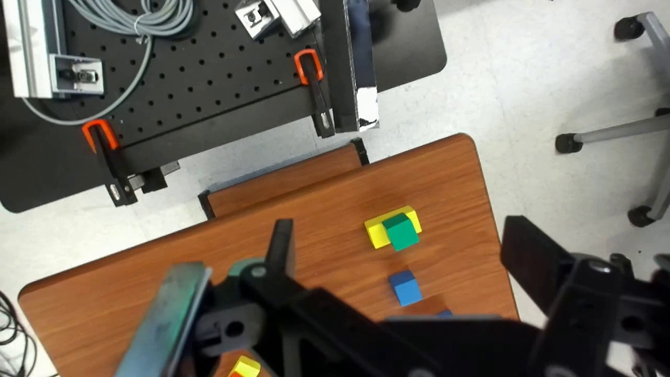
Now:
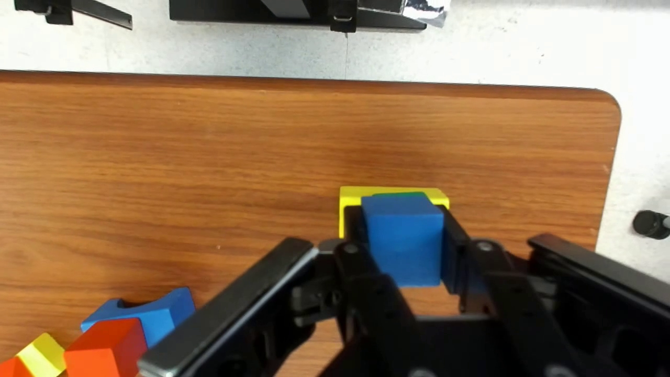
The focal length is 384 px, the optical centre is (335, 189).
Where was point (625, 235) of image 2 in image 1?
[555, 157]
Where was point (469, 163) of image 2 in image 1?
[417, 188]
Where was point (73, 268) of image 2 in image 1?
hidden
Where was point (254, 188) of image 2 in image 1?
[323, 239]
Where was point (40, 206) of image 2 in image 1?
hidden
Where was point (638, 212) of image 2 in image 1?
[556, 138]
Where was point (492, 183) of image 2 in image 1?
[431, 193]
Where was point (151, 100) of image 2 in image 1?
[260, 218]
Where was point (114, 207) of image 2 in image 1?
hidden
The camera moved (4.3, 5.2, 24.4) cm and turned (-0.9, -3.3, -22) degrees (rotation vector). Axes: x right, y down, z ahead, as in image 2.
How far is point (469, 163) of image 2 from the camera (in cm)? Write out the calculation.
In image 1: (417, 188)
Lens distortion: small
Without the rotation = (417, 188) rotated by (0.9, 3.3, 22) degrees = (435, 217)
Disparity in y = 217 − 163 = 54 px
Pixels from centre = 217 − 189 = 28 px
Depth = (focal length × move down − pixels from centre × move ahead) ÷ disparity = (384 × 5.2 − 28 × 24.4) ÷ 54 = (1996.8 − 683.2) ÷ 54 = 1313.6 ÷ 54 = 24.3 cm
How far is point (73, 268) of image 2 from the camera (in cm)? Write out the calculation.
In image 1: hidden, so can't triangulate
Depth by eye ≈ 26.5 cm
